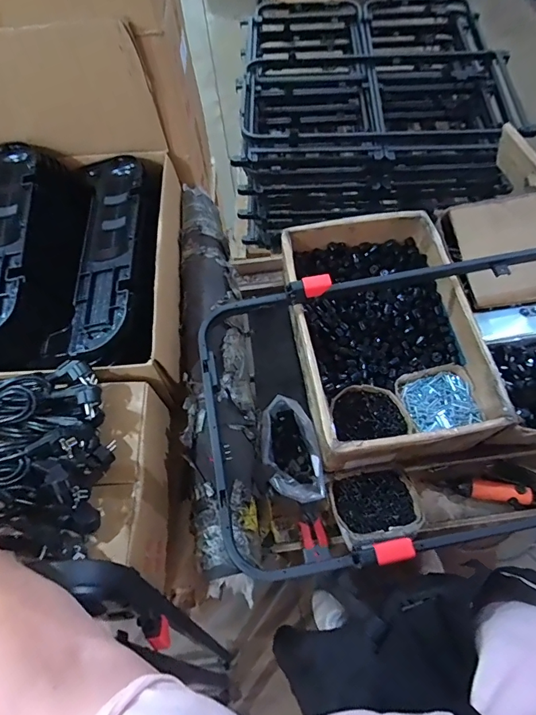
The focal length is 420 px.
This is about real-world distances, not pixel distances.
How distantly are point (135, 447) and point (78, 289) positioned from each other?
0.340 m

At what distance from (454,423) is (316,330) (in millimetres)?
348

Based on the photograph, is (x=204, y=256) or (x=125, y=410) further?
(x=204, y=256)

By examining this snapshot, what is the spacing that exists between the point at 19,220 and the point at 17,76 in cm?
27.1

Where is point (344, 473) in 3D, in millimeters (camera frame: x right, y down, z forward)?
(156, 237, 856)

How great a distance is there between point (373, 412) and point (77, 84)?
2.879ft

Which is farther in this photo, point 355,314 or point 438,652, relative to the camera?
point 355,314

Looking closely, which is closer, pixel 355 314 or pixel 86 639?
pixel 86 639

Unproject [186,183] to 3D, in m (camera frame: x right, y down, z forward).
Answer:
(-0.200, -0.429, 1.027)

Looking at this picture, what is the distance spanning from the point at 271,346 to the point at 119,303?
1.439ft

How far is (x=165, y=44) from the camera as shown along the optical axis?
0.778m

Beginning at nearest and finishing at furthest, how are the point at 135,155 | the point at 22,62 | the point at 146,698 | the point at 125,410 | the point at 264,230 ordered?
the point at 146,698 < the point at 125,410 < the point at 22,62 < the point at 135,155 < the point at 264,230

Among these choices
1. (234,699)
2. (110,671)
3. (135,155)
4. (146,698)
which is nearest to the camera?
(146,698)

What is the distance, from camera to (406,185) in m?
2.007

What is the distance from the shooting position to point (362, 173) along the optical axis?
5.314 ft

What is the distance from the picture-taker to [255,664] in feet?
4.406

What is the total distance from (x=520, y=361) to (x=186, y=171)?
0.879 meters

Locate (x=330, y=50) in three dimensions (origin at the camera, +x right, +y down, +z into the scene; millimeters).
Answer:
(340, -1674, 2275)

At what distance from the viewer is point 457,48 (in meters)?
2.225

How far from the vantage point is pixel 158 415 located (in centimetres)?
74.9

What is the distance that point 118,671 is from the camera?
1.049ft

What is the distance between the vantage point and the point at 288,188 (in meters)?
1.744

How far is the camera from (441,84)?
1.981m
